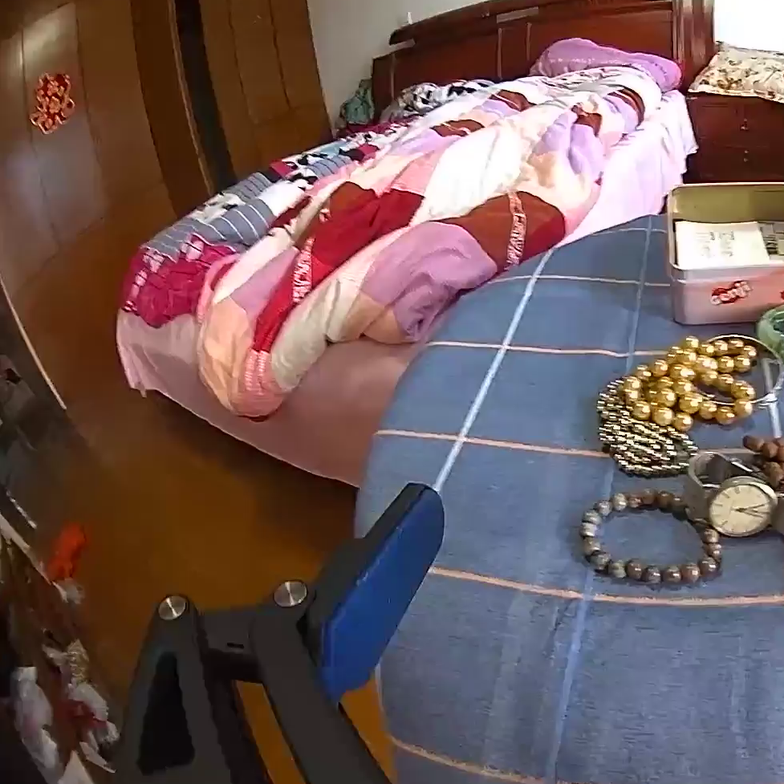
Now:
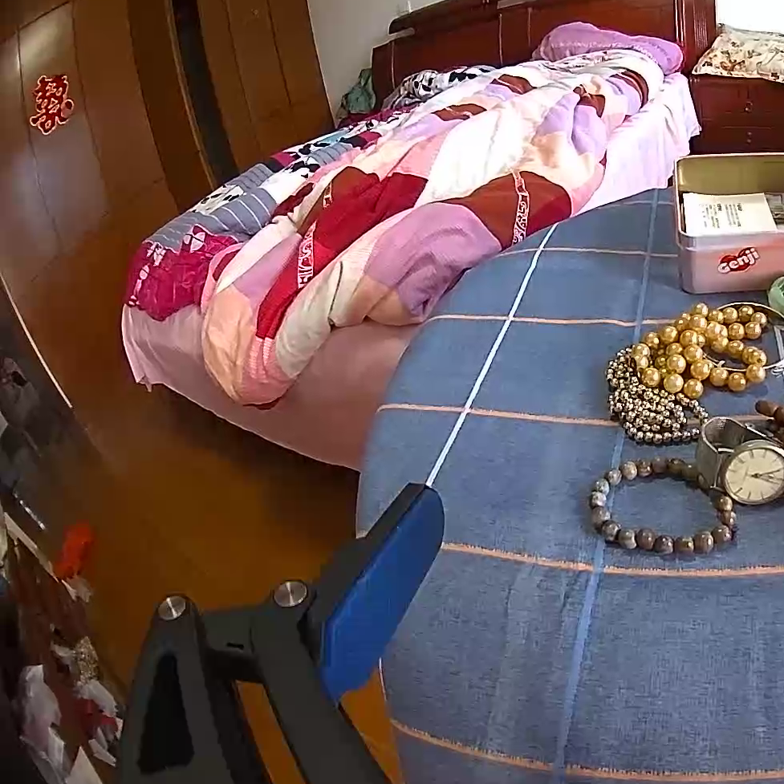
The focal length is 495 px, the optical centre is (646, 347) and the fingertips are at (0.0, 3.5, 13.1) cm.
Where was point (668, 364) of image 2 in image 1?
[658, 398]
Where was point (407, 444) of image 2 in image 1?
[404, 469]
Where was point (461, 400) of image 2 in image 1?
[456, 428]
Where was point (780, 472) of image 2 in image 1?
[764, 506]
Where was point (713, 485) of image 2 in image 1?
[700, 518]
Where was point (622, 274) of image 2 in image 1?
[615, 303]
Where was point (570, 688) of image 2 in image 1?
[561, 708]
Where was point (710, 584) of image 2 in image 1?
[696, 613]
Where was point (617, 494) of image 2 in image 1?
[607, 524]
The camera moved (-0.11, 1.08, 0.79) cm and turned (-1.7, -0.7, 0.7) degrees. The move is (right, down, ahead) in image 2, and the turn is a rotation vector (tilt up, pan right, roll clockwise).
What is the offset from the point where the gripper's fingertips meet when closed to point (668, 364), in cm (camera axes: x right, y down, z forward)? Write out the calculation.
In image 1: (658, 398)
Lens distortion: small
Without the rotation = (658, 398) rotated by (1.7, 0.7, -0.7) degrees = (665, 383)
Parallax in y = 383 - 364 = 19 px
Pixels from centre = 383 - 347 = 36 px
Depth = (focal length × move down - pixels from centre × move ahead) / parallax = (495 × 1.08 - 36 × 0.79) / 19 = (534.6 - 28.44) / 19 = 506.16 / 19 = 26.6 cm
Right of the camera = (x - centre x) × depth / focal length = (668 - 646) × 26.6 / 495 = 1.2 cm
Down from the camera = (y - centre y) × depth / focal length = (364 - 347) × 26.6 / 495 = 0.9 cm
From the fingertips = (right, down, depth) - fingertips = (1.2, 0.9, 26.6) - (0.0, 3.5, 13.1) = (1.2, -2.6, 13.5) cm
Is that point where the fingertips would close? no
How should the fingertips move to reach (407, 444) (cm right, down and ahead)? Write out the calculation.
In image 1: (404, 469)
Lens distortion: too large to triangulate
Depth ≈ 25.3 cm
Right of the camera ≈ -13.5 cm
Down from the camera ≈ 5.5 cm
From the fingertips = (right, down, depth) - fingertips = (-13.5, 5.5, 25.3) - (0.0, 3.5, 13.1) = (-13.5, 2.0, 12.2) cm
Is that point where the fingertips would close? no
